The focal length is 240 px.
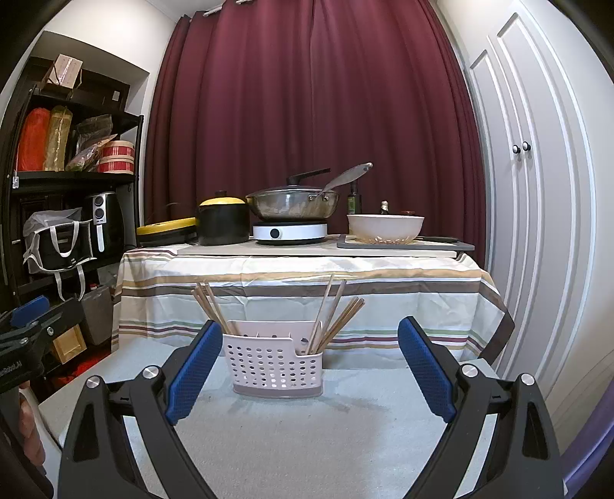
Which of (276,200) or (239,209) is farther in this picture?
(239,209)

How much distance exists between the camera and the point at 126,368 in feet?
1.379

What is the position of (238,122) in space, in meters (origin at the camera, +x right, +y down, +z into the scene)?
(-0.374, -0.711, 1.038)

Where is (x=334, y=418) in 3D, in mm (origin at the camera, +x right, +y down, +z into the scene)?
(45, 286, 347)

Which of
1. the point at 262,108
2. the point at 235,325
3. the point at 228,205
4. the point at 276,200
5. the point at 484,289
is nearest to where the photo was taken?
the point at 235,325

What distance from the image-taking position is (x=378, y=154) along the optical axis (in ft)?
3.210

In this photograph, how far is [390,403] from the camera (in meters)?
0.368

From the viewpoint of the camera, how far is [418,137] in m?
0.911

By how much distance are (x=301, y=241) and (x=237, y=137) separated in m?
0.749

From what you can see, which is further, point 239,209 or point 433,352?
point 239,209

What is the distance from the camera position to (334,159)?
1.012 meters

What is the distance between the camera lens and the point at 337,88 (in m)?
0.917

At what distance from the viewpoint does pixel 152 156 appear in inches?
40.42

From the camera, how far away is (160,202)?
1107 mm

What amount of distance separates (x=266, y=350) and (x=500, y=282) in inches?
39.99

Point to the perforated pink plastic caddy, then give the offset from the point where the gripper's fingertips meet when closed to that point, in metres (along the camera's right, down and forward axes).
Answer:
(277,365), offset (-0.059, 0.157, 0.263)

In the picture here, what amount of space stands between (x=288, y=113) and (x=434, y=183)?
0.789m

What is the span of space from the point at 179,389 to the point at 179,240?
899mm
